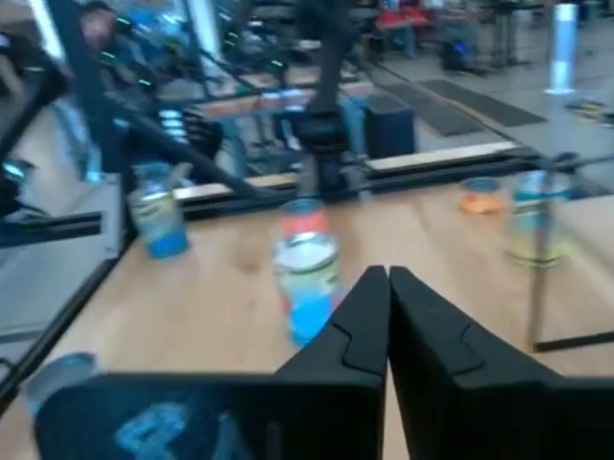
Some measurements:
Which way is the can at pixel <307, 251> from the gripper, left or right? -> left
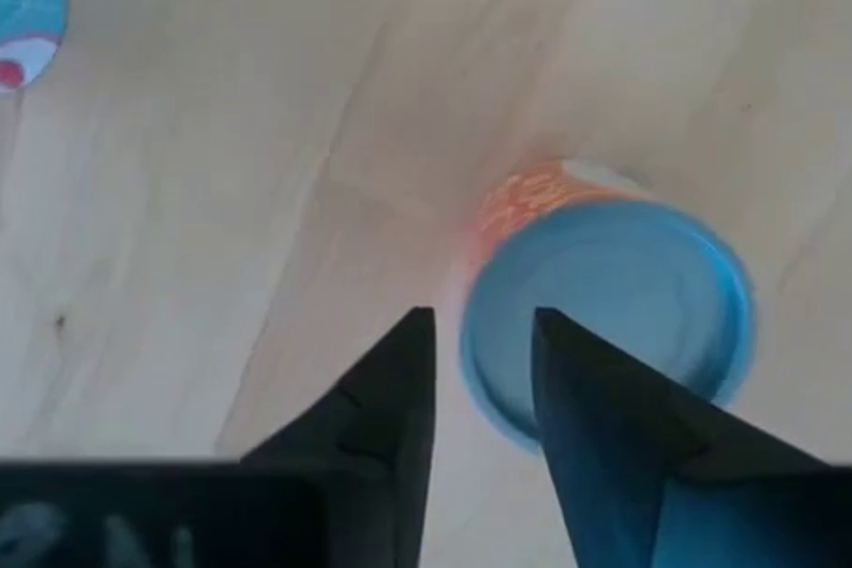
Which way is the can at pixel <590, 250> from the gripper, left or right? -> right
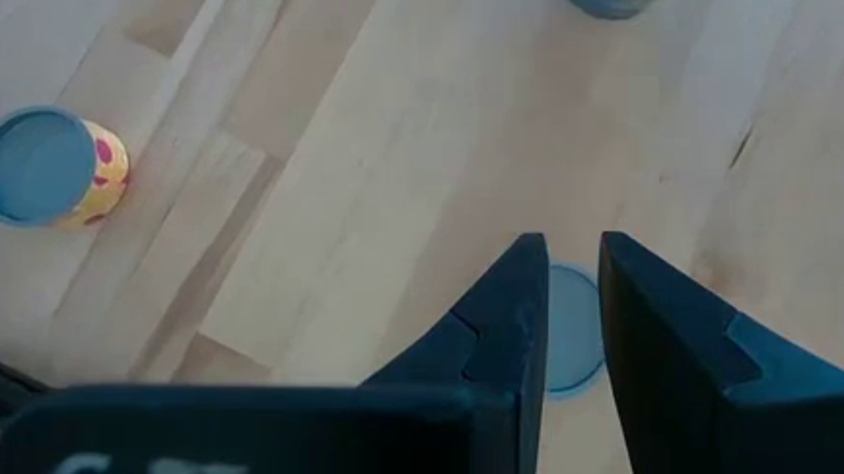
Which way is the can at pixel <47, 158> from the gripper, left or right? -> left
